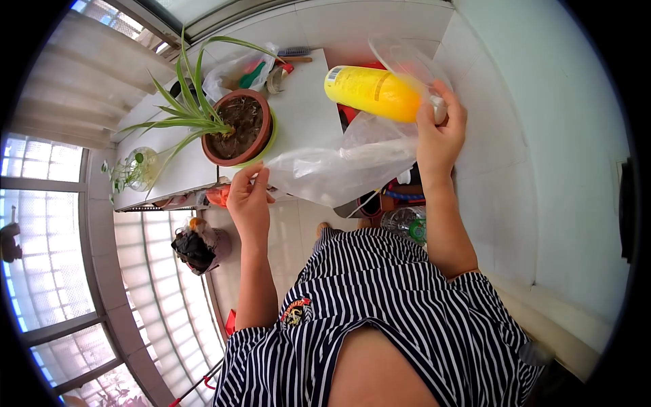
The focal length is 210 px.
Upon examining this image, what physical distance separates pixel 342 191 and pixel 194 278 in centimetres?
149.7

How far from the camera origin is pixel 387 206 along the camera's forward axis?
70.1 cm

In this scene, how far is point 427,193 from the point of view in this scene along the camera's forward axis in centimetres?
27.3

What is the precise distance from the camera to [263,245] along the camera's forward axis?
1.068 ft

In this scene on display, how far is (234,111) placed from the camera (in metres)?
0.468

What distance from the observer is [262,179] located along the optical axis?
33.1cm

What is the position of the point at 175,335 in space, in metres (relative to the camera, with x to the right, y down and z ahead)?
(-0.991, 0.881, 1.010)

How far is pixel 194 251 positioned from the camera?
3.783 ft

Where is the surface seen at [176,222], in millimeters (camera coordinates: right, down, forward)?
(-986, 83, 1224)

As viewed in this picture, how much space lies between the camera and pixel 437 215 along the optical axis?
277 millimetres

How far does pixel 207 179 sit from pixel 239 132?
222 mm

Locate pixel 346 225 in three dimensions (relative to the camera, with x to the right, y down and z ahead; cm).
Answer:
(18.3, 9.3, 129.8)

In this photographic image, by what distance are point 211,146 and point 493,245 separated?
831 mm

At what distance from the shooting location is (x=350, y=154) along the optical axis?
28.5 cm

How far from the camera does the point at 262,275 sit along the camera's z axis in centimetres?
32.7

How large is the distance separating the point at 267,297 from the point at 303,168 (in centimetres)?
22.7
